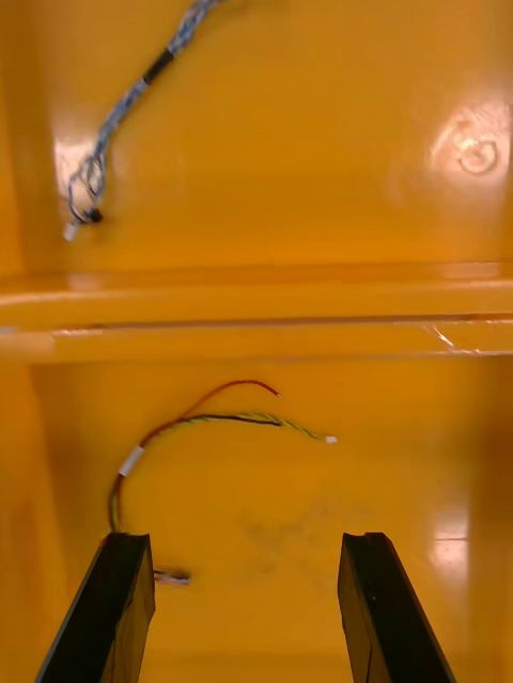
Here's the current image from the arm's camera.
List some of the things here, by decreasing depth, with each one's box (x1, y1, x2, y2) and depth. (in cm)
red yellow wire harness: [108, 380, 337, 585]; 25.8 cm
blue white braided cable: [64, 0, 223, 241]; 22.8 cm

